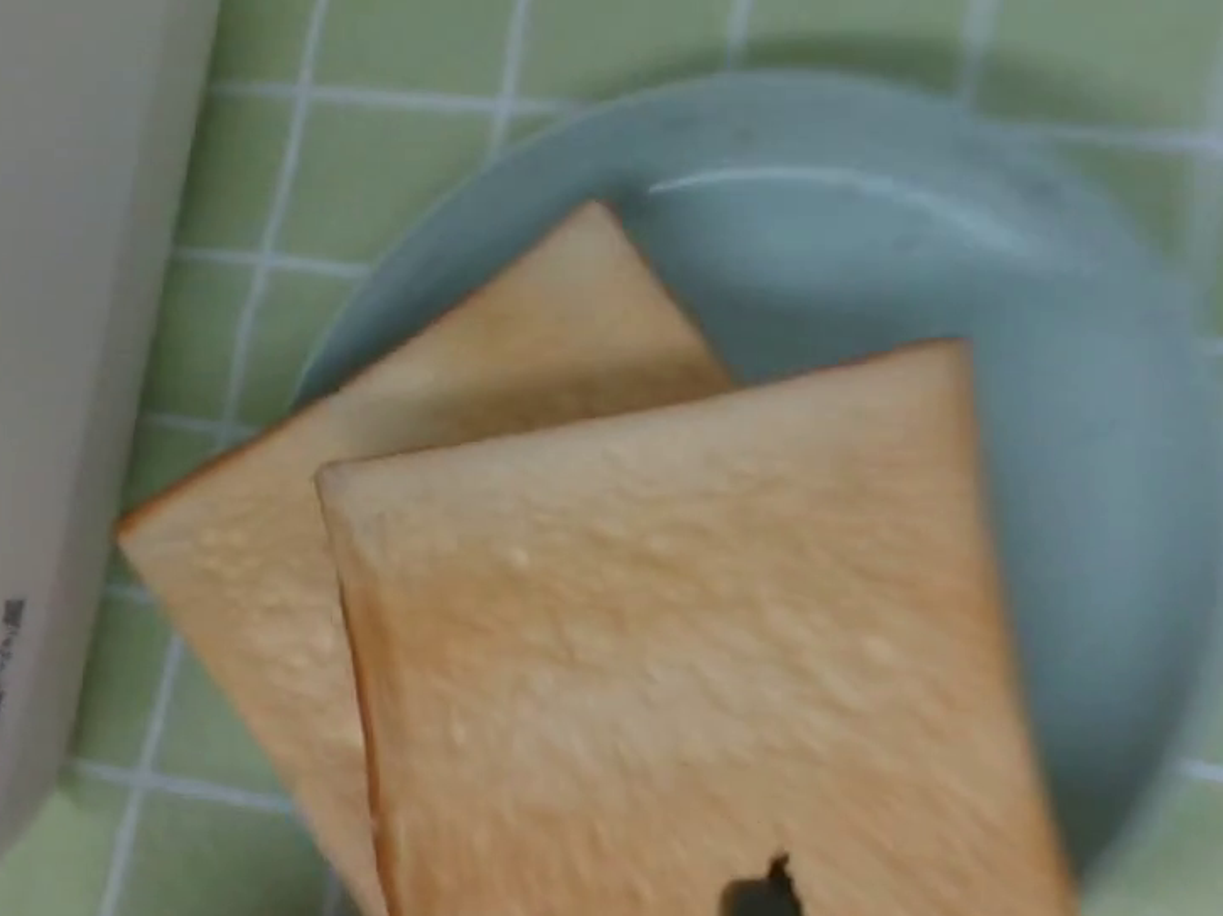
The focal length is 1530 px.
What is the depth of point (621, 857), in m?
0.258
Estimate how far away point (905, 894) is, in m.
0.250
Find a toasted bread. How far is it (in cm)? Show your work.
Position in the image: (684, 650)
Opposite edges: (373, 790), (1016, 664)
Size in pixels = sqrt((1016 - 373)^2 + (790 - 664)^2) = 655 px
Real size ≈ 11.2 cm
Distance from the camera = focal length * real size / size in pixels = 1530 * 11.2 / 655 = 26.2 cm
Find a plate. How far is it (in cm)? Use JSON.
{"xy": [857, 225], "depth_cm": 30.3}
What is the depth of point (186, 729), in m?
0.335
